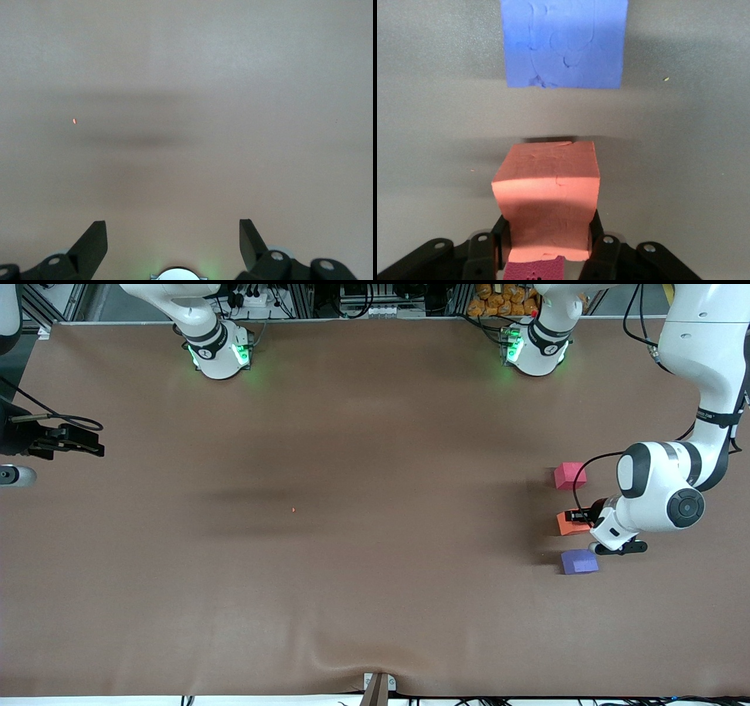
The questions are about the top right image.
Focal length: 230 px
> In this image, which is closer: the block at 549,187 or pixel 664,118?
The block at 549,187.
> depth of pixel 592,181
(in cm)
Approx. 12.9 centimetres.
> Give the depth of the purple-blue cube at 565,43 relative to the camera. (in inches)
Approx. 4.5 inches.
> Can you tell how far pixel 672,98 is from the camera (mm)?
Approx. 182 millimetres.
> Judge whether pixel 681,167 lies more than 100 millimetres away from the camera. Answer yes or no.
Yes.
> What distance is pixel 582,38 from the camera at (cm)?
Approx. 11.2 centimetres.
